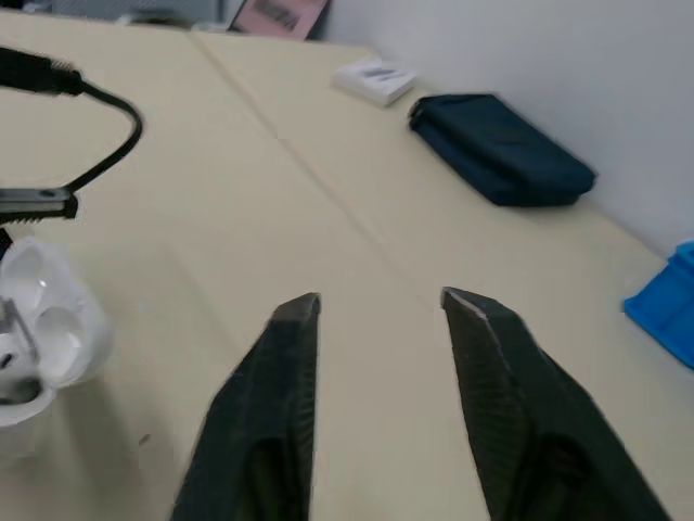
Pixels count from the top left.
**what's the real distance point column 516, row 195 to point column 311, row 32
[meters]**
roughly 0.744 m

**what's the real distance point column 271, row 117 to point column 308, row 332
[meters]**
roughly 0.516 m

**what's the real distance point column 21, row 323 to point column 51, row 378
[meters]**
roughly 0.023 m

**Distance from camera to point column 271, row 117 minus distance to point column 308, row 332: what is it (meters)?**
roughly 0.467 m

**Identify the one closer to the camera: point column 21, row 323 or point column 311, row 32.**
point column 21, row 323

**Point column 51, row 378 is how far from the camera (meters)?**
roughly 0.118 m

